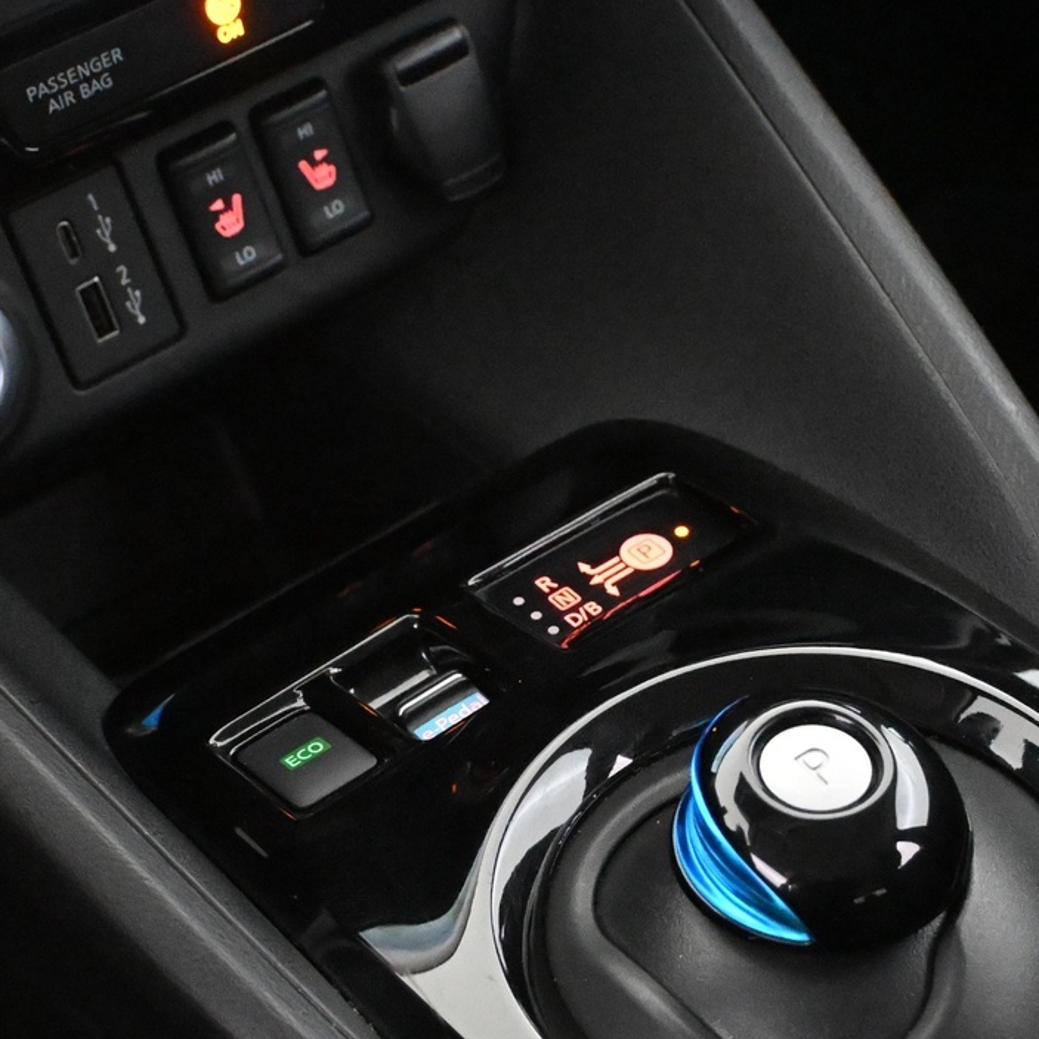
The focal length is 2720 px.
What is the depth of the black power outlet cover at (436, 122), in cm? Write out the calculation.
Endpoints: (414, 43), (472, 195)
Physical size ≈ 3.7 cm
Apparent size = √((472 - 414)² + (195 - 43)²) = 163 px
Depth = focal length · physical size / apparent size = 2720 · 3.7 / 163 = 61.7 cm
